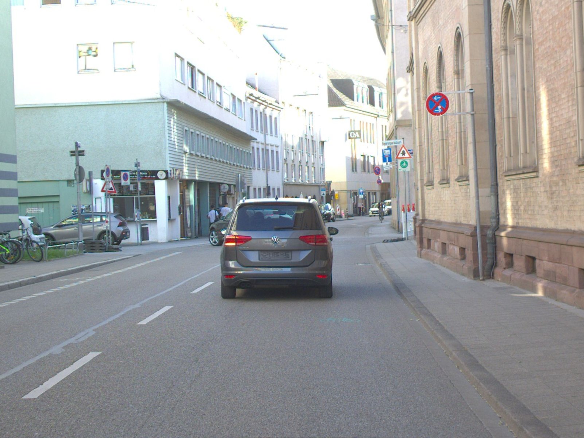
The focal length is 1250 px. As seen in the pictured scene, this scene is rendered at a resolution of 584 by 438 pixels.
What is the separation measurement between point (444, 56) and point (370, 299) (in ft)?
30.9

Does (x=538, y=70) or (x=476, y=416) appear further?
(x=538, y=70)

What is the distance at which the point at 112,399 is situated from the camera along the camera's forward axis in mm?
9672

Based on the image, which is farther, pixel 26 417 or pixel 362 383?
pixel 362 383

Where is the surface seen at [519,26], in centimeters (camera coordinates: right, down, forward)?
(370, -311, 2029)

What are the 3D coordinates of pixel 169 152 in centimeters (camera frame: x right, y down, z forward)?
(-552, -297, 5616)

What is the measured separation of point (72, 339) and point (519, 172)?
875 centimetres

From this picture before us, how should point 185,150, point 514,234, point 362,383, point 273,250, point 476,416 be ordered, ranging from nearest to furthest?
point 476,416, point 362,383, point 273,250, point 514,234, point 185,150

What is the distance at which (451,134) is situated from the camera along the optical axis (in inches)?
1061

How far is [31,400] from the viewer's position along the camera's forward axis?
31.5 ft

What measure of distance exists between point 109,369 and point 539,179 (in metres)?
9.21

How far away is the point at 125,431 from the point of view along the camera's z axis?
27.5ft

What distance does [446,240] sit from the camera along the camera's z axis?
2802 cm

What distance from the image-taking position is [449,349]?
12754 mm

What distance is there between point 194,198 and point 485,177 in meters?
41.9

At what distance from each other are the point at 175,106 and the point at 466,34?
110ft

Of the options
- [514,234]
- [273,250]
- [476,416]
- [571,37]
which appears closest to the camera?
[476,416]

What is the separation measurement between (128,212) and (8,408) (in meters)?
44.1

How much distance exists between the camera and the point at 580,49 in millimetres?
15542

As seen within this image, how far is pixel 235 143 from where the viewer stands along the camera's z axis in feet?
251

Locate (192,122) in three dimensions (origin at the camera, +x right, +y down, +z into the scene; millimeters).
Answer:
(-4788, -4596, 60257)

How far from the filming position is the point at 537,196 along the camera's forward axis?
737 inches

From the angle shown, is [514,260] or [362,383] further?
[514,260]
